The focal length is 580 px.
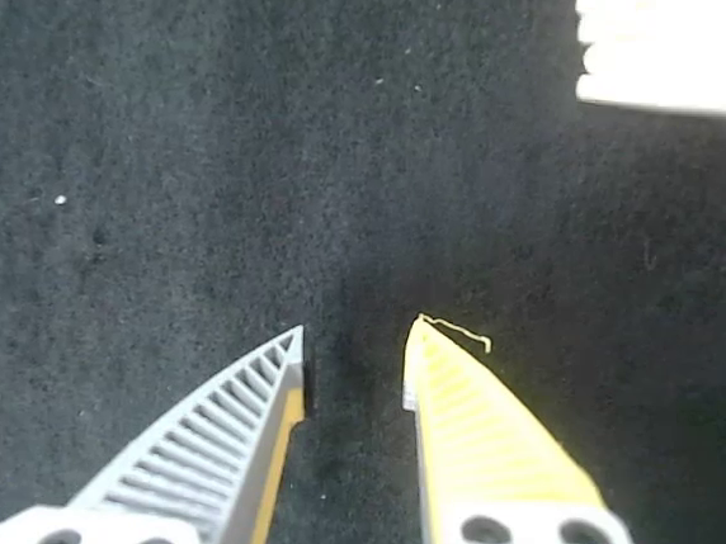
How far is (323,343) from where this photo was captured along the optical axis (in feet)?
0.436

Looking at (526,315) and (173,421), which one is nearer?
(173,421)

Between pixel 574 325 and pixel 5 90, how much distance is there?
0.140m

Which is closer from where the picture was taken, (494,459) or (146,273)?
(494,459)

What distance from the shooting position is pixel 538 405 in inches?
5.15

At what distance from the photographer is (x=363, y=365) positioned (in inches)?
5.24

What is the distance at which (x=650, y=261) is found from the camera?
4.87 inches

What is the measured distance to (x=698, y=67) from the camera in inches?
4.45

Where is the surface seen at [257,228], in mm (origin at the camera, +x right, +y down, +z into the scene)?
(-24, -10, 130)

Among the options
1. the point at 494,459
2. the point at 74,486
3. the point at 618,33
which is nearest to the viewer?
the point at 494,459

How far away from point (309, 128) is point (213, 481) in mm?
75

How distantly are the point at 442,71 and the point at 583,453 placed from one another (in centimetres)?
8.9

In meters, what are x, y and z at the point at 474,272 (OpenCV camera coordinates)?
(0.024, 0.000, 0.127)

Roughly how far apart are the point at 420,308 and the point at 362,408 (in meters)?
0.027

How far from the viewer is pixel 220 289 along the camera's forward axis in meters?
0.133

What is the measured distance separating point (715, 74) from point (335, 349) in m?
0.095

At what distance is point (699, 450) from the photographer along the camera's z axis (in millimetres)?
129

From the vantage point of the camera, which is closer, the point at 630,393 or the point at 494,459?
the point at 494,459

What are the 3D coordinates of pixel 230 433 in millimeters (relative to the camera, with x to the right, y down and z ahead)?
(-22, 27, 95)

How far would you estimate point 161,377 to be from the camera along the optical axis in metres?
0.138

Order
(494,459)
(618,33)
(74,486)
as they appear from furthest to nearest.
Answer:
(74,486), (618,33), (494,459)

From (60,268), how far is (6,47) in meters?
0.053

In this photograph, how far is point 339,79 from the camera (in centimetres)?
12.3
